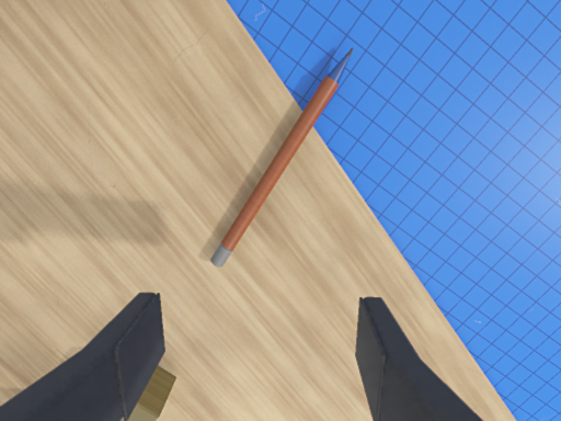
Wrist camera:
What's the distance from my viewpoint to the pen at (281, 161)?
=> 17 cm
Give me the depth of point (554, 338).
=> 21 cm
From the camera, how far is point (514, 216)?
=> 19 cm
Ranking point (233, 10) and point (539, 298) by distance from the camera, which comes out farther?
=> point (539, 298)
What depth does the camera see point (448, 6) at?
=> 16 cm
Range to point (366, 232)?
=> 19 cm
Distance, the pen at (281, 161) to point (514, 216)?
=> 13 cm
